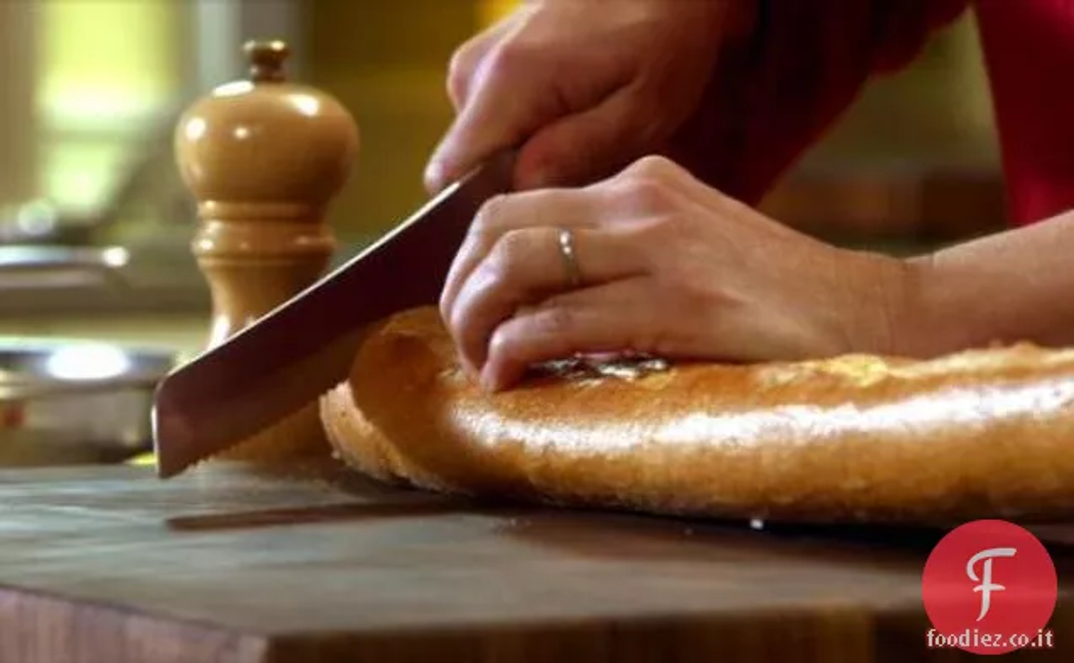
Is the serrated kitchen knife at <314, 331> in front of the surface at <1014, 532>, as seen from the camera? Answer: No
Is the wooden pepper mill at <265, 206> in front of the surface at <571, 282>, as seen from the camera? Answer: No
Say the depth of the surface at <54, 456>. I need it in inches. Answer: About 56.2 inches
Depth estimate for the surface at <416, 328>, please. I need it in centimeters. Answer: About 133.3 centimeters
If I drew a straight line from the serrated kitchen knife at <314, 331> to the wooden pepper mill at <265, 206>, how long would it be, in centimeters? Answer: About 13.9 centimeters
